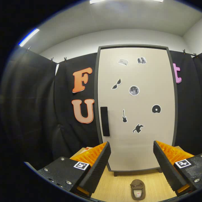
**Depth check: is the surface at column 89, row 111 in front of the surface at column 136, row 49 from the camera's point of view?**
no

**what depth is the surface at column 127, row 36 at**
953 millimetres

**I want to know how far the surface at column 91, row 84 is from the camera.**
935 millimetres

